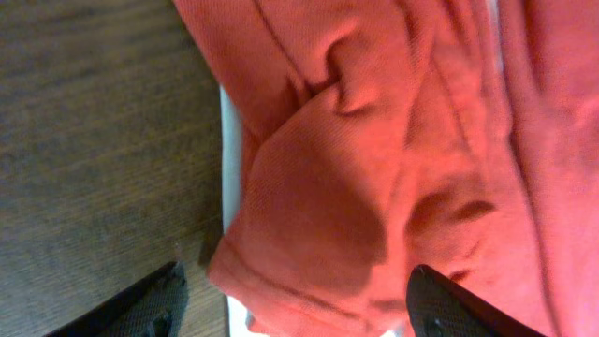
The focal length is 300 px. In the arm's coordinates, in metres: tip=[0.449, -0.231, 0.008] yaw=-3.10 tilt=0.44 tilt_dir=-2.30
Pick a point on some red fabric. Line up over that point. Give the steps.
Red fabric: pixel (386, 187)
Spot straight below the gripper: (296, 278)
Offset right in the image ≈ 0.031 m
Offset up in the image ≈ 0.028 m
Image right, in the arm's axes = (cos(yaw), sin(yaw)) = (cos(-3.10), sin(-3.10)) = (-0.999, -0.042)
Image up, in the arm's axes = (-sin(yaw), cos(yaw)) = (0.042, -0.999)
Move = offset right × image right + offset up × image up = 0.031 × (-0.999, -0.042) + 0.028 × (0.042, -0.999) = (-0.030, -0.029) m
New position = tip + move = (0.449, -0.231) + (-0.030, -0.029) = (0.419, -0.260) m
Length of the move = √((-0.030)² + (-0.029)²) = 0.042 m
Already lined up (within 0.02 m)? 0.042 ≥ 0.02, so no
